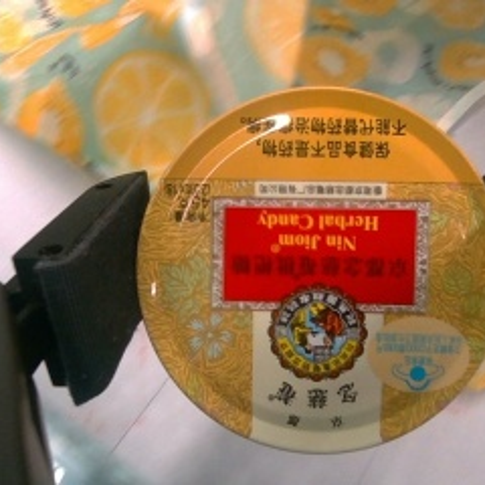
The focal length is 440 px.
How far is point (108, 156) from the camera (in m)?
0.193
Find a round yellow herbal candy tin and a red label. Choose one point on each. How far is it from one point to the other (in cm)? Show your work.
Round yellow herbal candy tin: pixel (322, 259), depth ≈ 7.7 cm
Red label: pixel (294, 247), depth ≈ 7.7 cm
Gap in the image plane ≈ 0.5 cm
Depth gap = 7.7 − 7.7 = 0.0 cm
Distance = √(gap in the image plane² + depth gap²) = √(0.5² + 0.0²) = 0.5 cm
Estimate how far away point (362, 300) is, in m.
0.076
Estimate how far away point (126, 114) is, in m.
0.190
